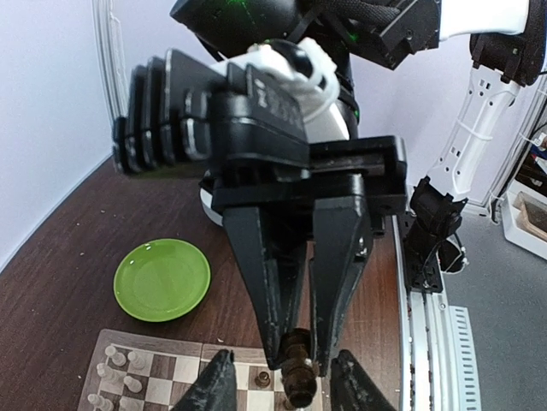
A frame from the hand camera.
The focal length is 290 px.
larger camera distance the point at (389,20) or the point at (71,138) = point at (71,138)
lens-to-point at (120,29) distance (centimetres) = 54
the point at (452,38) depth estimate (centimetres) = 43
